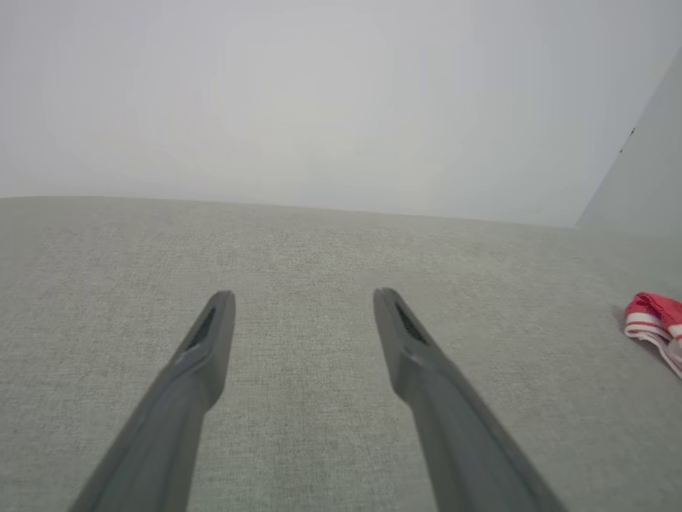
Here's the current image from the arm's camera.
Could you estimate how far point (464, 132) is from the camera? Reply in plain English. Roughly 61.5 centimetres.
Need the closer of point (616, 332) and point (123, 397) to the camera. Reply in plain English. Point (123, 397), I think.
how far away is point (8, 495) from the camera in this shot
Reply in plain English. 14.1 centimetres from the camera.
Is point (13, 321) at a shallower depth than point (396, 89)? yes
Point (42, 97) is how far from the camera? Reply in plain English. Around 43.6 centimetres.
